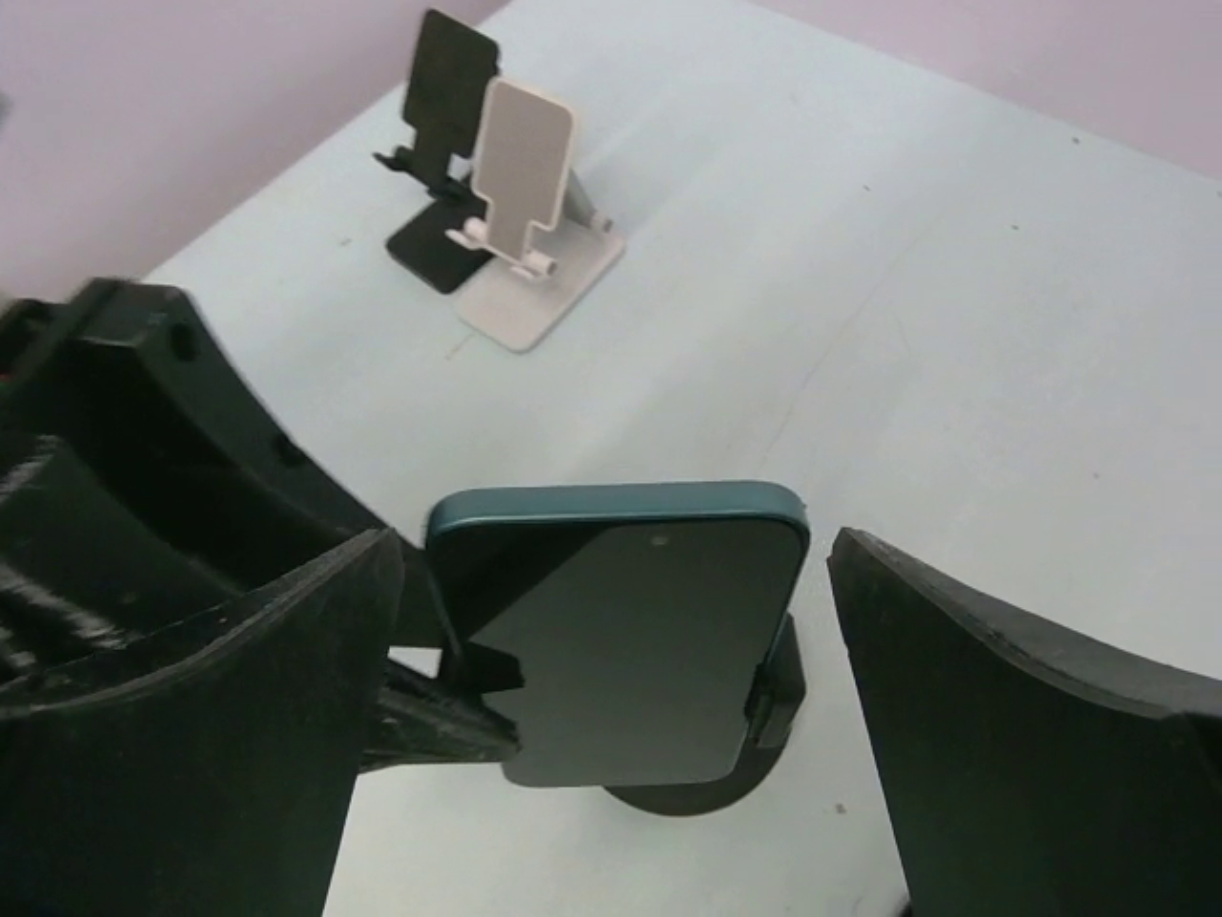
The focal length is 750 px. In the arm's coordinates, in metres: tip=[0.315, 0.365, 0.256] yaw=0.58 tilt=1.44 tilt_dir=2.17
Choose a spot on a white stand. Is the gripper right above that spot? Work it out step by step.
White stand: at (516, 151)
Going straight down, the gripper lands at: (613, 548)
Gap right in the picture ≈ -0.076 m
Gap up in the picture ≈ 0.306 m
Picture right, in the arm's axes = (cos(yaw), sin(yaw)) = (cos(0.58), sin(0.58)) = (0.836, 0.548)
Picture up, in the arm's axes = (-sin(yaw), cos(yaw)) = (-0.548, 0.836)
Move = gap right × picture right + gap up × picture up = -0.076 × (0.836, 0.548) + 0.306 × (-0.548, 0.836) = (-0.231, 0.214) m
Goal = tip + move = (0.315, 0.365) + (-0.231, 0.214) = (0.084, 0.579) m
Length of the move = √((-0.231)² + 0.214²) = 0.315 m
Lined up (within 0.02 m)? 0.315 ≥ 0.02, so no
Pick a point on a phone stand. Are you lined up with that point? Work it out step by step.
Phone stand: at (455, 62)
Going straight down, the gripper lands at: (613, 548)
Gap right in the picture ≈ -0.111 m
Gap up in the picture ≈ 0.366 m
Picture right, in the arm's axes = (cos(yaw), sin(yaw)) = (cos(0.58), sin(0.58)) = (0.836, 0.548)
Picture up, in the arm's axes = (-sin(yaw), cos(yaw)) = (-0.548, 0.836)
Move = gap right × picture right + gap up × picture up = -0.111 × (0.836, 0.548) + 0.366 × (-0.548, 0.836) = (-0.293, 0.245) m
Goal = tip + move = (0.315, 0.365) + (-0.293, 0.245) = (0.022, 0.610) m
Length of the move = √((-0.293)² + 0.245²) = 0.382 m
Lined up (within 0.02 m)? 0.382 ≥ 0.02, so no
